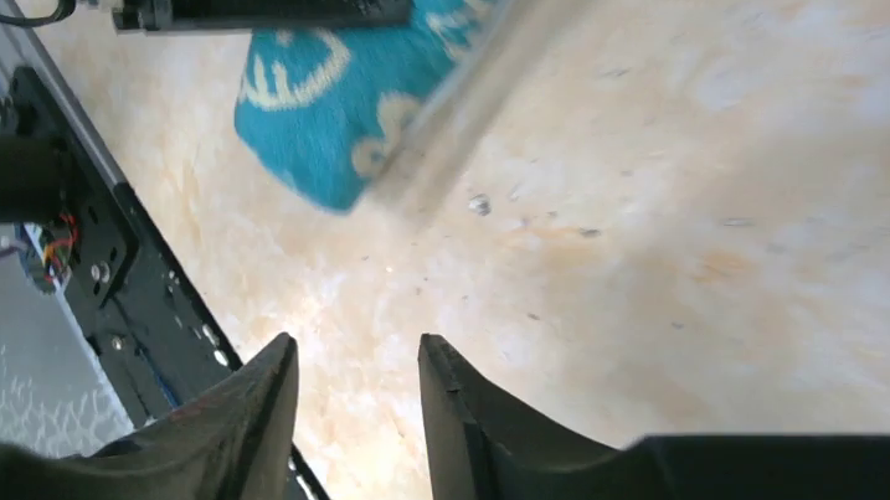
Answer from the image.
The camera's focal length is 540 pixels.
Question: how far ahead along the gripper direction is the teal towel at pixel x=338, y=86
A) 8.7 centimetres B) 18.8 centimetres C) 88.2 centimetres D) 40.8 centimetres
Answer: A

